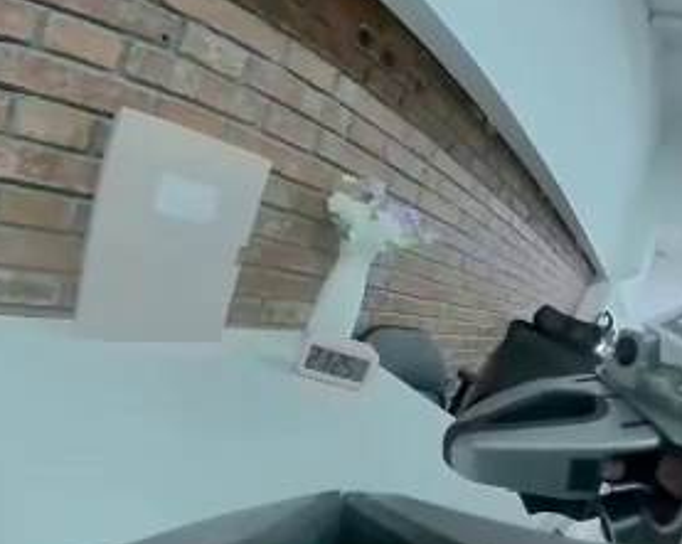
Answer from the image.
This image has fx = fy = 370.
How far from the camera would you say the spot at (75, 203) is? Roughly is fine.

47cm from the camera.

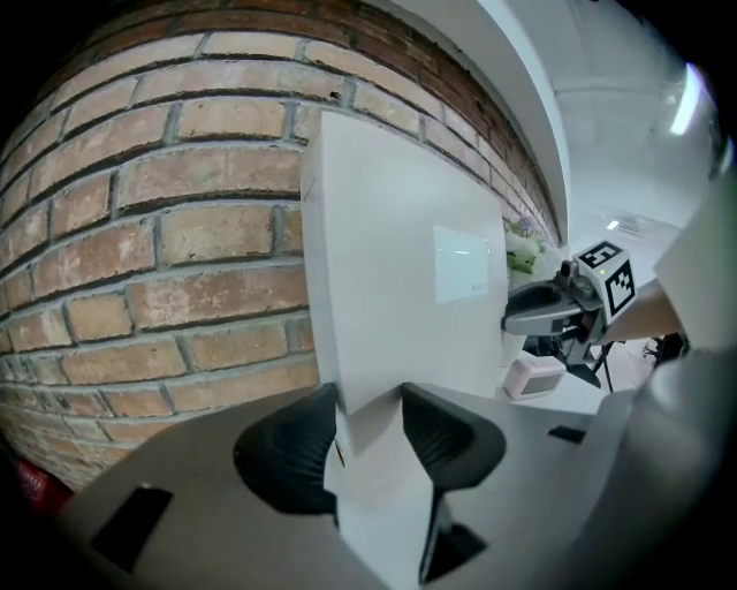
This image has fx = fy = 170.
How far from the camera would you say the spot at (519, 222) is? Roughly is fine.

31cm from the camera.

